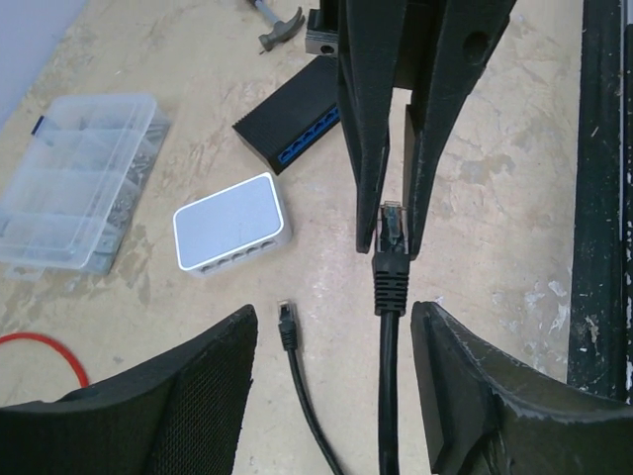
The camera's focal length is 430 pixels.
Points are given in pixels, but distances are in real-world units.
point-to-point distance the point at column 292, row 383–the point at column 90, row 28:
61 cm
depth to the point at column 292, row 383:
34 cm
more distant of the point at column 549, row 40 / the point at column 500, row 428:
the point at column 549, row 40
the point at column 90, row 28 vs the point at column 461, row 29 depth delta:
53 cm
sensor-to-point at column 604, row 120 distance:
35 cm
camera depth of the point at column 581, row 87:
37 cm
